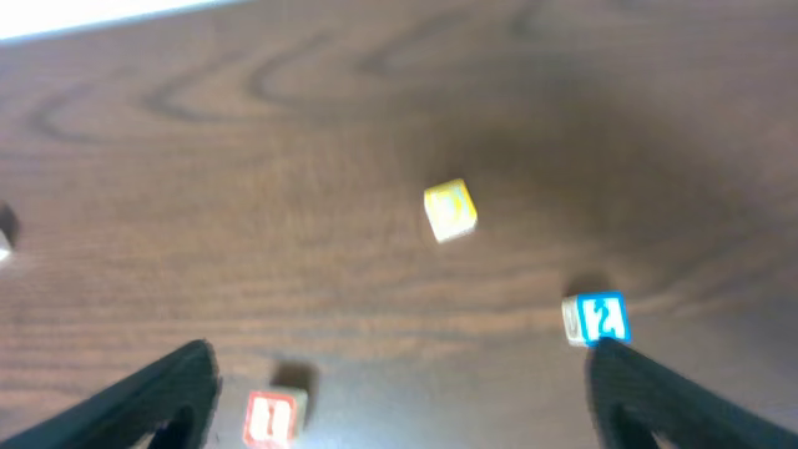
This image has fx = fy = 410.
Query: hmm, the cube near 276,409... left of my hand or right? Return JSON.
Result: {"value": "left"}
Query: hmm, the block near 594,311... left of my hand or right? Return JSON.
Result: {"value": "right"}
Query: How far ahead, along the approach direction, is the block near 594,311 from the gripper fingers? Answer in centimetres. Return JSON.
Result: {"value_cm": 14.0}
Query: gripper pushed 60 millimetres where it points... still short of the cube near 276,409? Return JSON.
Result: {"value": true}
